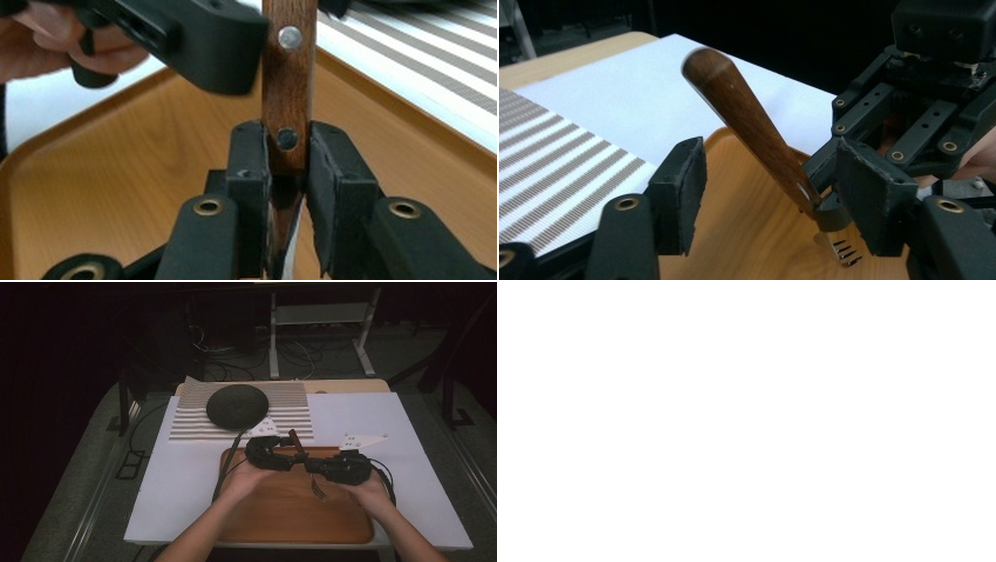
Operator: Estimate the camera's range to the fork at (x=289, y=30).
1. 52mm 2. 127mm 3. 81mm
Robot: 3. 81mm
Operator: Estimate the camera's range to the spot at pixel (x=154, y=7).
1. 51mm 2. 131mm 3. 82mm 4. 211mm
Robot: 3. 82mm
Operator: Estimate the camera's range to the spot at pixel (x=356, y=209).
1. 73mm 2. 40mm
Robot: 1. 73mm
Operator: Estimate the camera's range to the spot at pixel (x=326, y=170).
1. 186mm 2. 79mm 3. 121mm
Robot: 2. 79mm
Operator: Estimate the camera's range to the spot at pixel (x=356, y=45).
1. 545mm 2. 165mm 3. 300mm
Robot: 3. 300mm
Operator: Estimate the camera's range to the spot at pixel (x=402, y=225).
1. 89mm 2. 45mm 3. 126mm 4. 64mm
Robot: 4. 64mm
